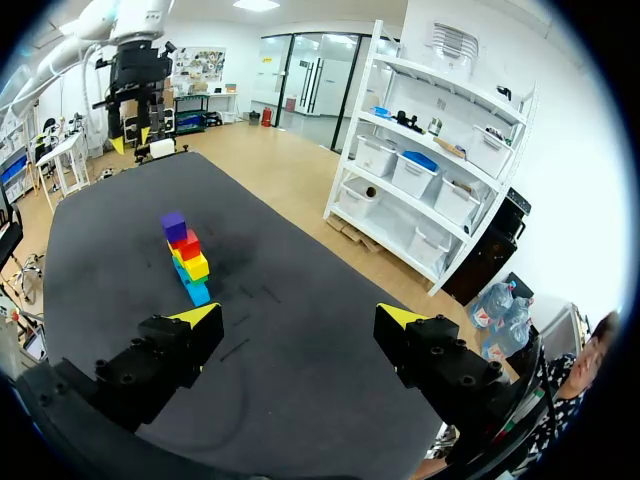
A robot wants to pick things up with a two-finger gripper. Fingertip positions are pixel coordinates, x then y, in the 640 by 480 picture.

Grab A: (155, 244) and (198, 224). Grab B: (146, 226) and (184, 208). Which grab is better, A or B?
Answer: A

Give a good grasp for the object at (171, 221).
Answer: [[162, 246], [199, 230]]

